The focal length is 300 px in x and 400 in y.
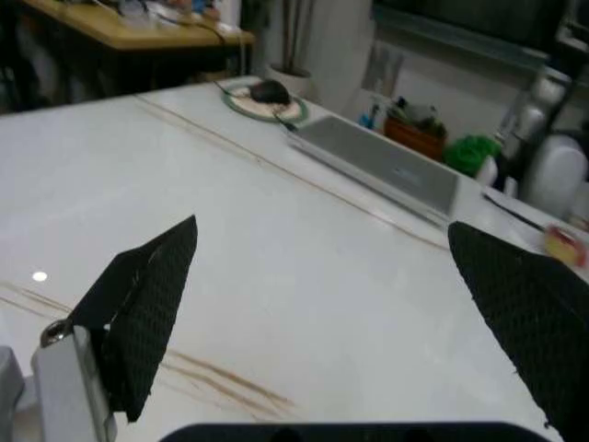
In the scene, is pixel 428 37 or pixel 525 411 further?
pixel 428 37

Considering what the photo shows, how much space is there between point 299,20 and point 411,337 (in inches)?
95.11

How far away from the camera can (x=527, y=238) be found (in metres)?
0.506

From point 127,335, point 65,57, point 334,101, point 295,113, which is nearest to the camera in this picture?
point 127,335

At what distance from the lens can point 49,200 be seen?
351 millimetres

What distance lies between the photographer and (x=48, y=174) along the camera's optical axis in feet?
1.258

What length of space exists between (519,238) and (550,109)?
0.345m

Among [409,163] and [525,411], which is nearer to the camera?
[525,411]

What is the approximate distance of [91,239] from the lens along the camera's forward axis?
0.321m

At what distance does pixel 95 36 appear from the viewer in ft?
3.459

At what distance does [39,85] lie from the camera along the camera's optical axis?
1590 millimetres

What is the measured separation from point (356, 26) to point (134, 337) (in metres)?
2.470

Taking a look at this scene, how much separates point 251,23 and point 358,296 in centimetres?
270.3

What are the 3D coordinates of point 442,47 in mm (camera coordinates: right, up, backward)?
(996, 875, -1957)

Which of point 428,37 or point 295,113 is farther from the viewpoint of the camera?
point 428,37

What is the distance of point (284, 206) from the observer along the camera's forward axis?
43.4 centimetres

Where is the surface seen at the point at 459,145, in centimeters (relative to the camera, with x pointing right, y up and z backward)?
(102.1, 35.9, -180.0)

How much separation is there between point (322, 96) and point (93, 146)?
2224mm

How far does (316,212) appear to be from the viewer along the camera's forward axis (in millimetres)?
442

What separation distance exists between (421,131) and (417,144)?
8.6 centimetres

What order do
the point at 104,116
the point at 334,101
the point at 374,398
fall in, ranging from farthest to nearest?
1. the point at 334,101
2. the point at 104,116
3. the point at 374,398

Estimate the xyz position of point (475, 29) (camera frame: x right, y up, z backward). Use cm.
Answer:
(109.1, 86.3, -175.3)

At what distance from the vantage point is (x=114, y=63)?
1.046 metres
